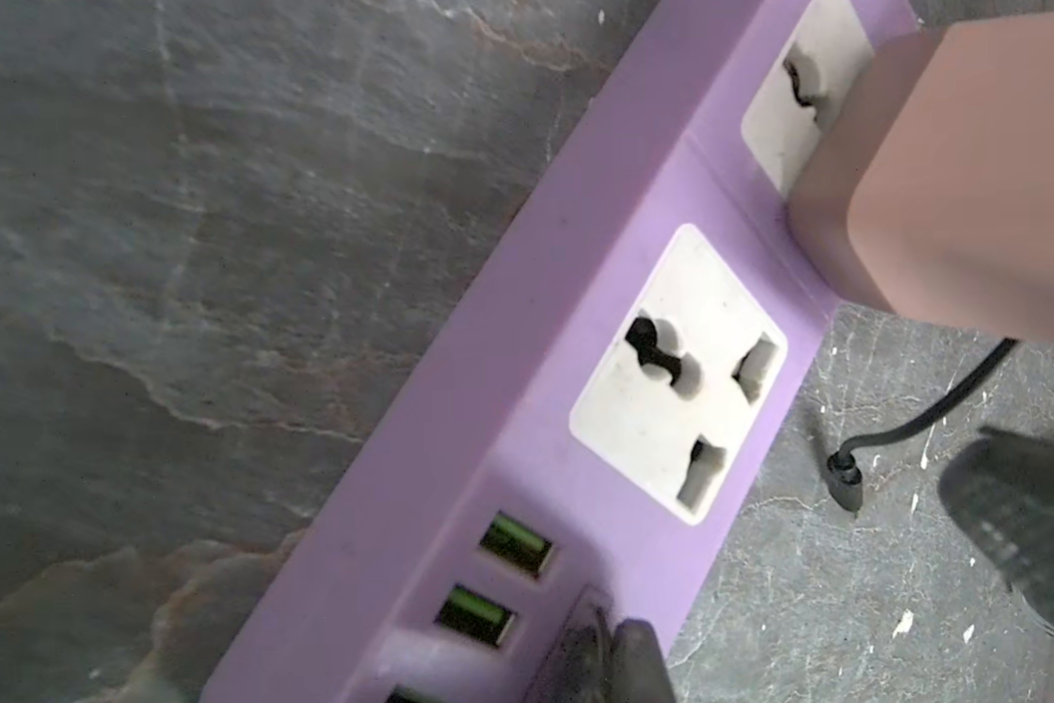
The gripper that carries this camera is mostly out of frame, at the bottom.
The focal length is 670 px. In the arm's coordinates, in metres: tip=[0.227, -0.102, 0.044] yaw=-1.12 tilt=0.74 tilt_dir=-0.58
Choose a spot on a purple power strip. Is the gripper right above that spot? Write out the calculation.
Purple power strip: at (470, 452)
Spot straight below the gripper: (498, 571)
Gap right in the picture ≈ -0.018 m
Gap up in the picture ≈ 0.032 m
Picture right, in the arm's axes = (cos(yaw), sin(yaw)) = (cos(-1.12), sin(-1.12)) = (0.436, -0.900)
Picture up, in the arm's axes = (-sin(yaw), cos(yaw)) = (0.900, 0.436)
Move = gap right · picture right + gap up · picture up = -0.018 · (0.436, -0.900) + 0.032 · (0.900, 0.436) = (0.021, 0.030) m
Goal = tip + move = (0.227, -0.102) + (0.021, 0.030) = (0.248, -0.072) m
Distance to move = √(0.021² + 0.030²) = 0.037 m
Lined up (within 0.02 m)? 0.037 ≥ 0.02, so no
